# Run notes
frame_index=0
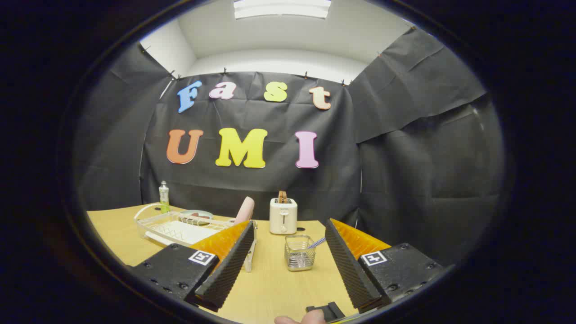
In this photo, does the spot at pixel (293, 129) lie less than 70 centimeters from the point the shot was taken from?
no
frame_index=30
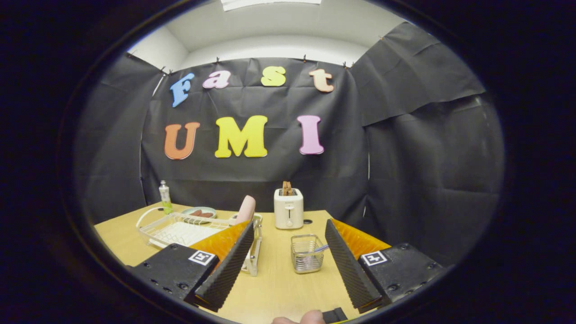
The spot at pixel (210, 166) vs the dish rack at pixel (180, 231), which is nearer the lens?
That's the dish rack at pixel (180, 231).
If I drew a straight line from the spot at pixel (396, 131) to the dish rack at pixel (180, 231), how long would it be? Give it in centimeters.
They're about 121.4 centimeters apart.
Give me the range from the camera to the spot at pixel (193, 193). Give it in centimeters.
77.2 centimeters, roughly.
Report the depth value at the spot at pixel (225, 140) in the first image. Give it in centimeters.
The spot at pixel (225, 140) in the first image sits about 89.0 centimeters away.
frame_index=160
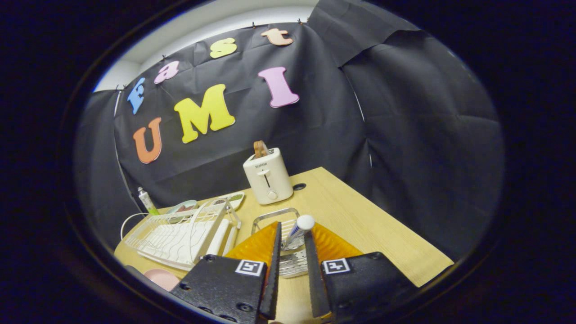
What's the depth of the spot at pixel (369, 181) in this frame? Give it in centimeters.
87.5 centimeters from the camera.
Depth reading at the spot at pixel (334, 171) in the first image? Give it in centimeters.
The spot at pixel (334, 171) in the first image sits about 101.6 centimeters away.
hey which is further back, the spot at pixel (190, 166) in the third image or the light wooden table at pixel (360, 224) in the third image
The more distant is the spot at pixel (190, 166) in the third image.
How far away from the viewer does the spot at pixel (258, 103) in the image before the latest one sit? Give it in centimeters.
Close to 84.8 centimeters.
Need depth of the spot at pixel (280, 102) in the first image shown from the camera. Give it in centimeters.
Approximately 101.0 centimeters.
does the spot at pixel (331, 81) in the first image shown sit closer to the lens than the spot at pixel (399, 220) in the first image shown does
no
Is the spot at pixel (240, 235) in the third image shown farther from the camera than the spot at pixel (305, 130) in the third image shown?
no
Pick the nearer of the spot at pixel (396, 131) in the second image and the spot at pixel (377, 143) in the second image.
I'd say the spot at pixel (396, 131) in the second image.
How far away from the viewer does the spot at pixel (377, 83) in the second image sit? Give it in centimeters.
Roughly 71.8 centimeters.
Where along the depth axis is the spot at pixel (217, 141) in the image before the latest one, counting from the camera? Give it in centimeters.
About 80.7 centimeters.
